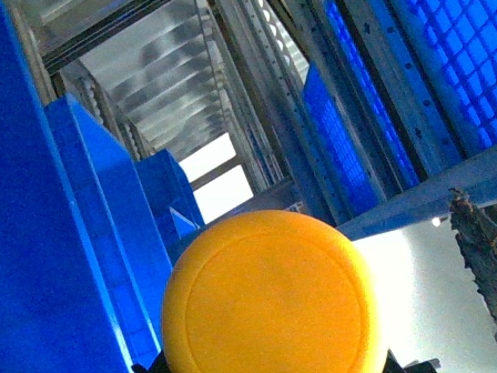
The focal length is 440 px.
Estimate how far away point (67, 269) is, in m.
0.43
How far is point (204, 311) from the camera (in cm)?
7.0
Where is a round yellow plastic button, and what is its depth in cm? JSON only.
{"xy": [274, 326], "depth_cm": 6.9}
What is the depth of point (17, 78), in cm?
46.1
